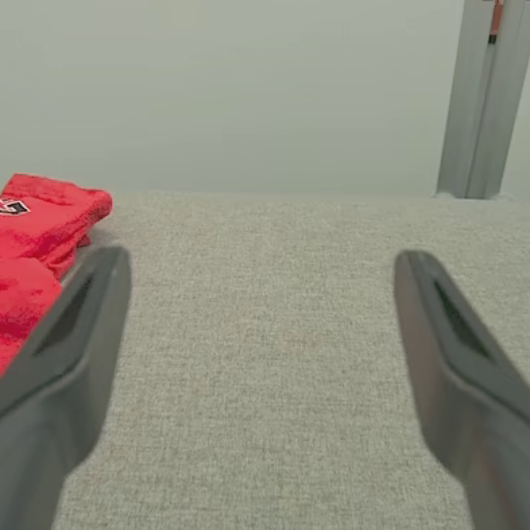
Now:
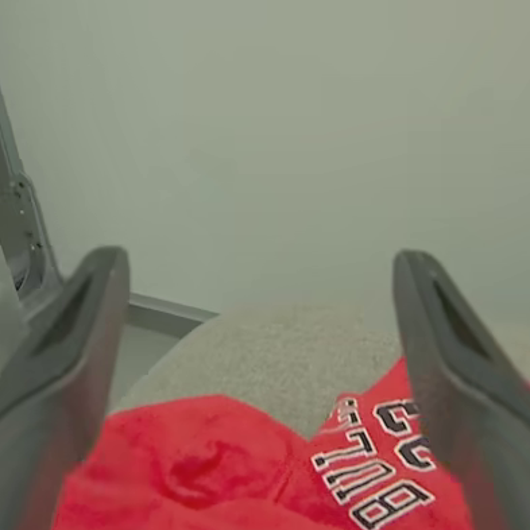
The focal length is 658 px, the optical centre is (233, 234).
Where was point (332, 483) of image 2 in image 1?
out of view
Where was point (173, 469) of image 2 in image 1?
out of view
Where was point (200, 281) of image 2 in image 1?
out of view
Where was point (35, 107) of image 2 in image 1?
out of view
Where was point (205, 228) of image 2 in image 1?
out of view
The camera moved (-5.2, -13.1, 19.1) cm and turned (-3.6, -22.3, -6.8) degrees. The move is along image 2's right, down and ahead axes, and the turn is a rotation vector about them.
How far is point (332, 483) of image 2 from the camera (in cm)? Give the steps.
Match in image 1: out of view, so can't triangulate
Depth by eye ≈ 23.4 cm
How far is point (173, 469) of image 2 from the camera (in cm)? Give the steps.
Match in image 1: out of view, so can't triangulate
Depth by eye ≈ 24.4 cm
